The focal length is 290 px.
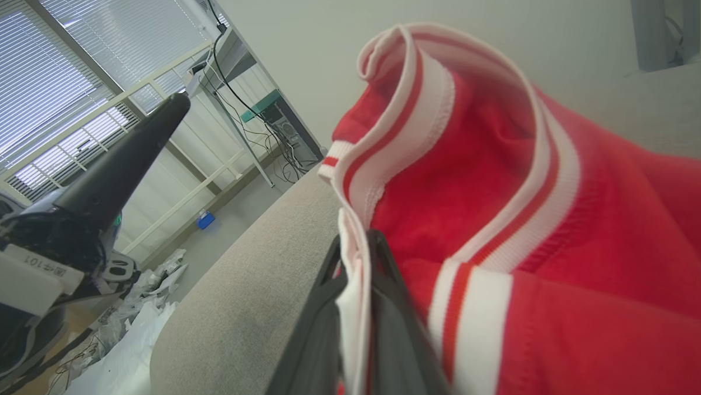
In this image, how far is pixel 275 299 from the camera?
0.297m

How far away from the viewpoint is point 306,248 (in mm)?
341

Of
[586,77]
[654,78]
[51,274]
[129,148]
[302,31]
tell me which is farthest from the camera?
[302,31]

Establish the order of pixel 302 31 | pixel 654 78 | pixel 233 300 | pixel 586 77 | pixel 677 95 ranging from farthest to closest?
pixel 302 31, pixel 586 77, pixel 233 300, pixel 654 78, pixel 677 95

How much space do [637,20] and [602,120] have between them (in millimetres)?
345

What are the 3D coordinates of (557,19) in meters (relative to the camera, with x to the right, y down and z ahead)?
(0.335, -0.289, 0.465)

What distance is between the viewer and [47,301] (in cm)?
11.4

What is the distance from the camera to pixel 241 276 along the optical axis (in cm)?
40.7

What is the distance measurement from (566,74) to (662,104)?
376mm

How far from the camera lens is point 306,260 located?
1.044 ft

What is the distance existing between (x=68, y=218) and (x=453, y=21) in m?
0.653

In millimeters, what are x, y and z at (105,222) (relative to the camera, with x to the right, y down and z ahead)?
(-113, 11, 132)

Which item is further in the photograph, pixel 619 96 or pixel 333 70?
pixel 333 70

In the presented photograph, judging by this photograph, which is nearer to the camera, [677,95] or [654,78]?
[677,95]

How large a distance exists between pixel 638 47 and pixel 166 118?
622mm

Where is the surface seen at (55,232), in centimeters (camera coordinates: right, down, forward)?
(-12.8, 1.5, 12.3)

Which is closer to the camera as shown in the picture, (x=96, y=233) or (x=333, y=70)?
(x=96, y=233)

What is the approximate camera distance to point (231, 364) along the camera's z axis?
26.6cm

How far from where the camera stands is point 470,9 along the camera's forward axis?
54.0 centimetres

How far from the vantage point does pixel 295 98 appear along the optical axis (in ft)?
3.423

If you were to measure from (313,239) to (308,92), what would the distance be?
0.753 metres

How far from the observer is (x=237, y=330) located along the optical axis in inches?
11.99

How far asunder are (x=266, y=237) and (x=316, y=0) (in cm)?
62.4
